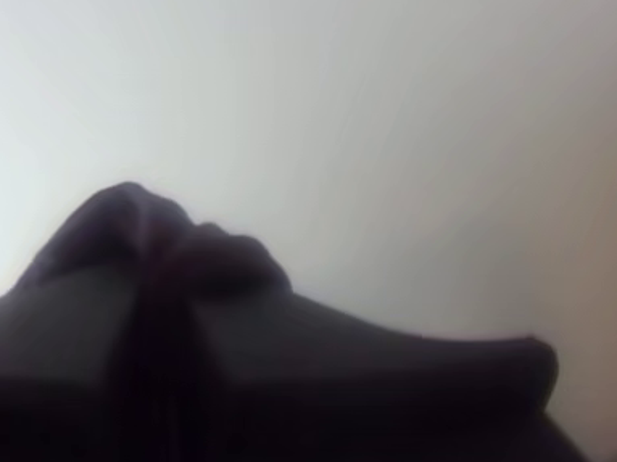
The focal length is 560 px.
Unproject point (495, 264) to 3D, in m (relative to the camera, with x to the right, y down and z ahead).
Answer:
(0.212, 0.045, 0.602)

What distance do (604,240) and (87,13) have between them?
65.0 centimetres

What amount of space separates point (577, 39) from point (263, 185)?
0.374 meters

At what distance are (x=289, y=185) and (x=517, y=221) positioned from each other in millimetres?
257

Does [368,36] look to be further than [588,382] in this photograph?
No

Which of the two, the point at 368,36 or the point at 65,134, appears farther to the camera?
the point at 65,134

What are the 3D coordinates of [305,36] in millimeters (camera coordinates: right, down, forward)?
(1, -194, 533)

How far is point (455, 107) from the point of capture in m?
0.542

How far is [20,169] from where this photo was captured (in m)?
0.650

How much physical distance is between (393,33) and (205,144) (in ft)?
0.775

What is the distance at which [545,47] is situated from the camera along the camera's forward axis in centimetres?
50.6

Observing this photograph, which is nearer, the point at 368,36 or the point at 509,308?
the point at 368,36

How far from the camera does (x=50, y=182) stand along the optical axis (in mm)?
649

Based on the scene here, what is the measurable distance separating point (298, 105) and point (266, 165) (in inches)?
2.94

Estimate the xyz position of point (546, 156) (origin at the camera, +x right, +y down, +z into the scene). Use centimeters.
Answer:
(25.7, -6.5, 54.8)

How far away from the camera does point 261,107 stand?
1.865 ft

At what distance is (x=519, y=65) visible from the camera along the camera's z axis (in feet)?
1.696

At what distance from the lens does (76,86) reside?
590 mm

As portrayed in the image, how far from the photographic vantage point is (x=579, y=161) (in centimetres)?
54.6

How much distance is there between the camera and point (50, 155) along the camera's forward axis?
2.076 ft

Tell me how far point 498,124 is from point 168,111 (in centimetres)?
35.8
